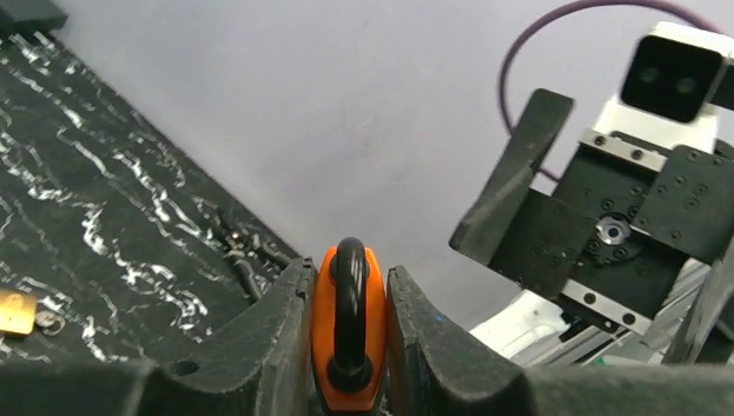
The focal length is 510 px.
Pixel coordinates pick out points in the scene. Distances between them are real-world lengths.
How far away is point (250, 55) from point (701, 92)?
56.5cm

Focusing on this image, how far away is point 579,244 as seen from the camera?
0.249 metres

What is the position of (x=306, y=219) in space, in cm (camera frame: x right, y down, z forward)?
(-9.2, 1.8, 78.0)

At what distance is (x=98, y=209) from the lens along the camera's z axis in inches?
21.38

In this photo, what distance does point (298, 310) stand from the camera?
106 millimetres

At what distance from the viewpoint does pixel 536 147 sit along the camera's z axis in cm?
23.6

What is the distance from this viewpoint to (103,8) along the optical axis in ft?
2.319

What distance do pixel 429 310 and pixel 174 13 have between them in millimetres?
709

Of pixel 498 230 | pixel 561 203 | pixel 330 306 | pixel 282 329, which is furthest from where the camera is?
pixel 561 203

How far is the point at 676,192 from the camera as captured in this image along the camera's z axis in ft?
0.784

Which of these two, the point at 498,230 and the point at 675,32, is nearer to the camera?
the point at 498,230

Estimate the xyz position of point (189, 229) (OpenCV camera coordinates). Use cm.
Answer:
(-22.0, 2.6, 62.6)

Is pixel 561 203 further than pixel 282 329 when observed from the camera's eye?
Yes

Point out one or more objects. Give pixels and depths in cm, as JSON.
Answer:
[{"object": "small brass padlock", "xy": [10, 311], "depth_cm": 39.3}]

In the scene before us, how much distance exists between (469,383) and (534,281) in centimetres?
19.5

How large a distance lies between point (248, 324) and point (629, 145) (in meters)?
0.234

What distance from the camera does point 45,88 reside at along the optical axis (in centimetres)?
61.1

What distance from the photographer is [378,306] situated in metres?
0.133
